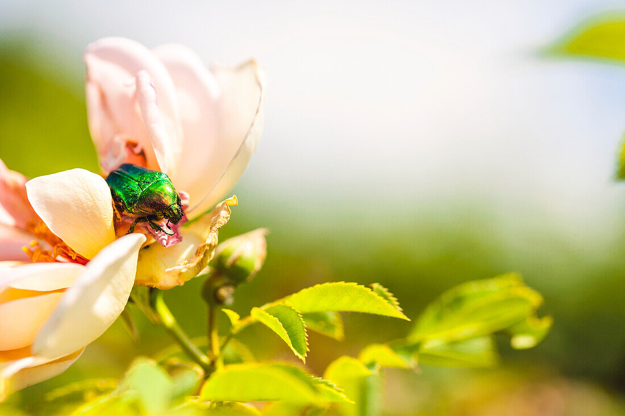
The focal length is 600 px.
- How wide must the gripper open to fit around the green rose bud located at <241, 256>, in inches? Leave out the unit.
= 0.4
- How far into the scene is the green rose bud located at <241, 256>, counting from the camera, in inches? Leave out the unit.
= 5.9
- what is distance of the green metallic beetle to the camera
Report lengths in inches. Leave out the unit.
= 5.0
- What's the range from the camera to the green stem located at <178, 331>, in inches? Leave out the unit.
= 5.5
